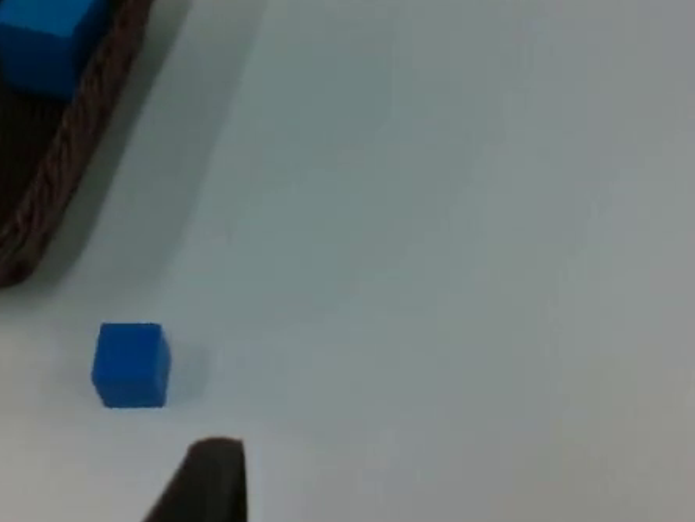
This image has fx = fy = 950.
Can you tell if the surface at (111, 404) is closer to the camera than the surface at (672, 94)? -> Yes.
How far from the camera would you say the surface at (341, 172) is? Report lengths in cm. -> It's roughly 28.9 centimeters from the lens.
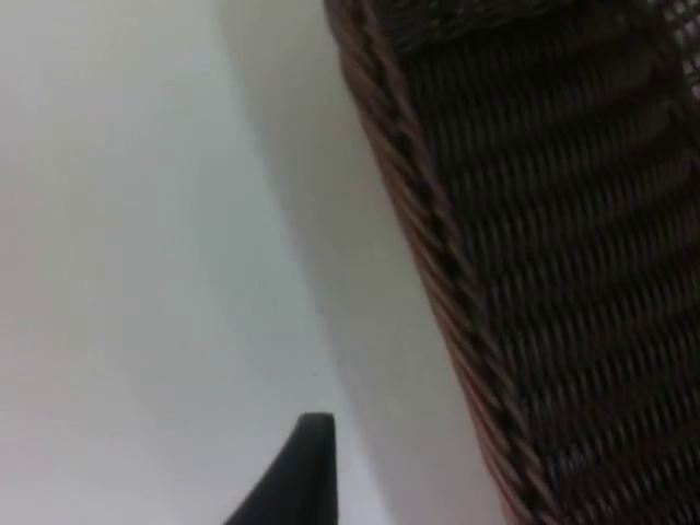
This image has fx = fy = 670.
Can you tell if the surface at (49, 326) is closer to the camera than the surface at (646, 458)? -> No.
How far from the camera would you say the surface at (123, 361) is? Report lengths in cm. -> It's roughly 25.4 centimeters from the lens.
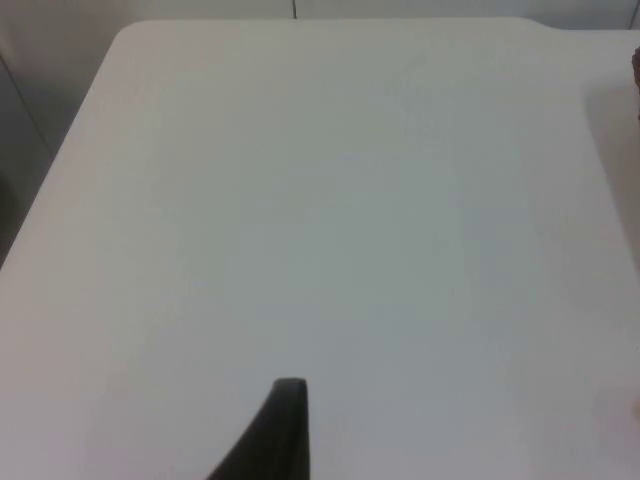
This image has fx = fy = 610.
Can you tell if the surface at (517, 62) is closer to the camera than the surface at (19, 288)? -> No.
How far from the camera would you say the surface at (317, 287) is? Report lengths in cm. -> It's roughly 50.5 centimeters from the lens.
